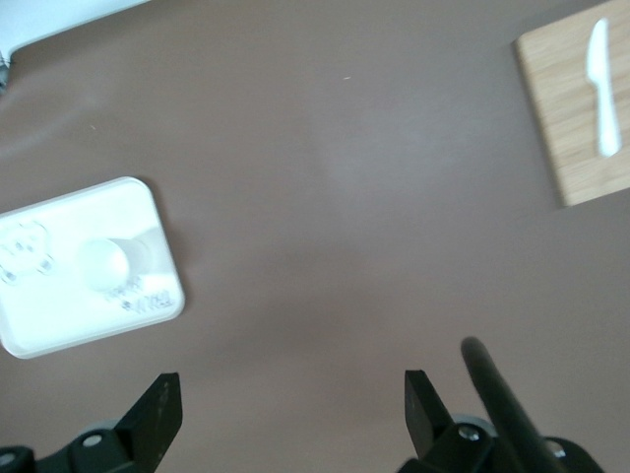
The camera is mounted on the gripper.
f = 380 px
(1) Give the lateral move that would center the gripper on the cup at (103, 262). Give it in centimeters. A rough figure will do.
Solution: Around 27 centimeters left.
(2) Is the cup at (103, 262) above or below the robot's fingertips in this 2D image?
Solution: The cup at (103, 262) appears above the robot's fingertips in the 2D image.
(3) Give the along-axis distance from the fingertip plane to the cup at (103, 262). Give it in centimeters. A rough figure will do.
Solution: 35 centimeters ahead.
